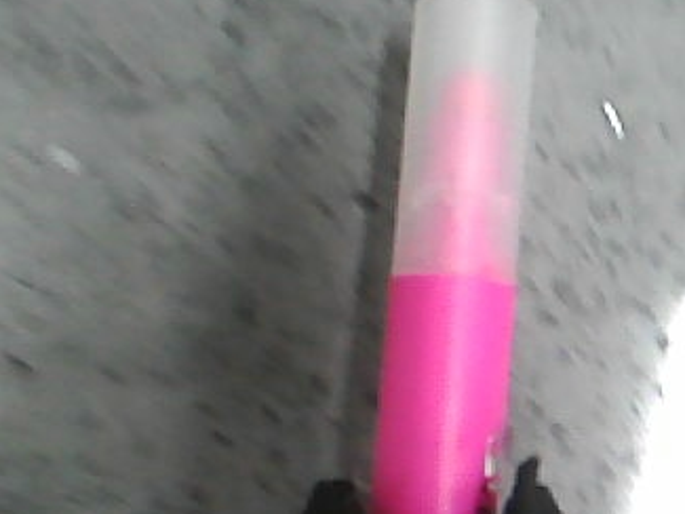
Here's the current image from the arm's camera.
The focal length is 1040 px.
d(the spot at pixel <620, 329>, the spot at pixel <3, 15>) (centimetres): 10.0
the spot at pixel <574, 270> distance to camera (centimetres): 14.4
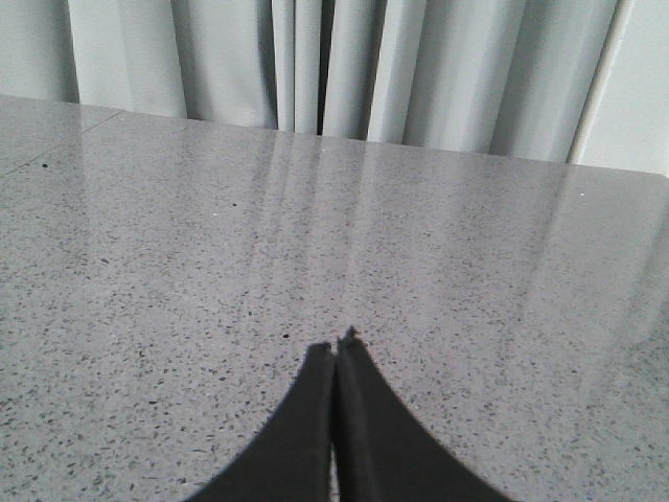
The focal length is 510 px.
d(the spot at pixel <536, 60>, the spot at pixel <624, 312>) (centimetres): 41.9
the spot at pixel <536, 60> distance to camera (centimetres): 64.2
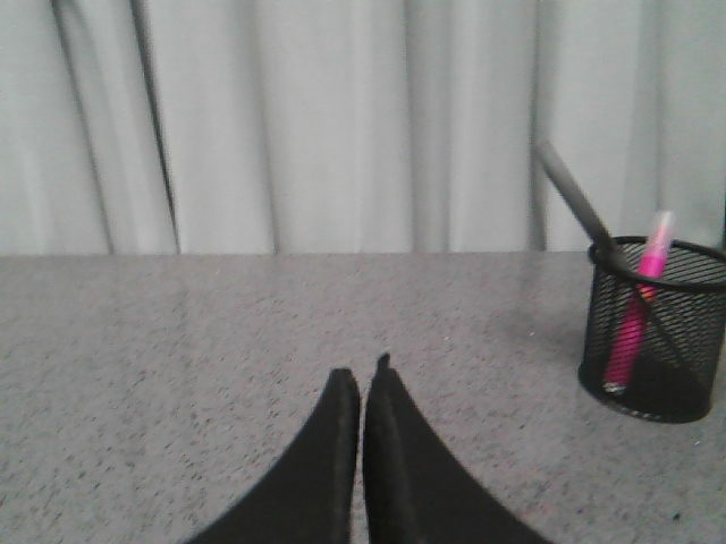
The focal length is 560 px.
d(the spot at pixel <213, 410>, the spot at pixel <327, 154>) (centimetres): 33.0
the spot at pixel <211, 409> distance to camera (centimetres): 36.0
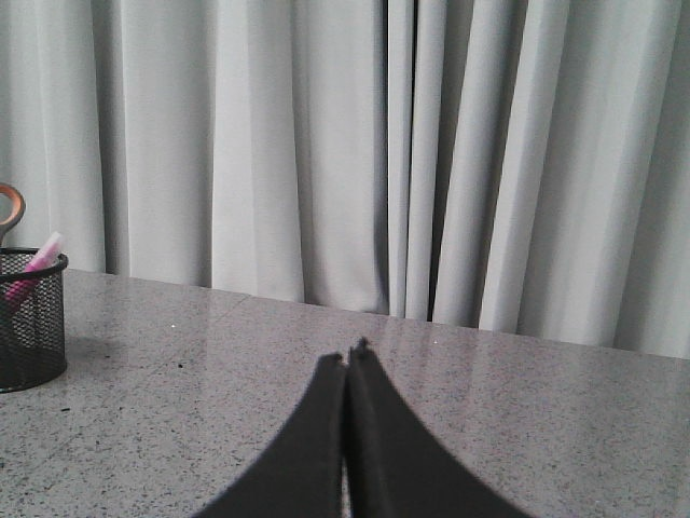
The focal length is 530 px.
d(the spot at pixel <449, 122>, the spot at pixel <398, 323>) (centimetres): 25.6
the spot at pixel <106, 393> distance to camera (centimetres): 42.5
